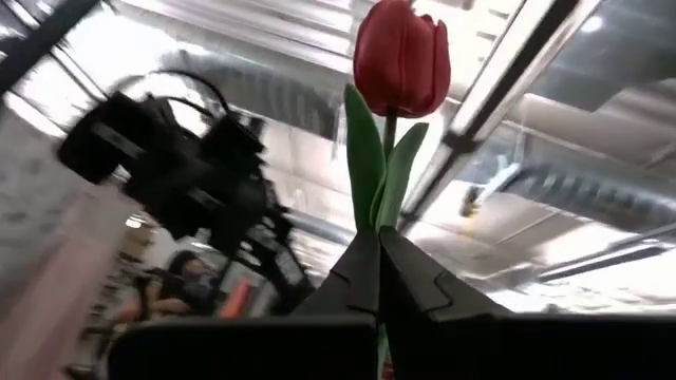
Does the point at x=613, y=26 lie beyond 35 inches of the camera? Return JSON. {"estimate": true}
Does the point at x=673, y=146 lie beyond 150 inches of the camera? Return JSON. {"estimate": false}
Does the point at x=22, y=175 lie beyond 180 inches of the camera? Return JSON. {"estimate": false}
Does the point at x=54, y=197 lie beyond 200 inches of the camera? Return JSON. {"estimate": false}
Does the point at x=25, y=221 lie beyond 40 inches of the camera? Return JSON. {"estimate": true}
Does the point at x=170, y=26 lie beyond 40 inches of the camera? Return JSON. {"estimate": true}
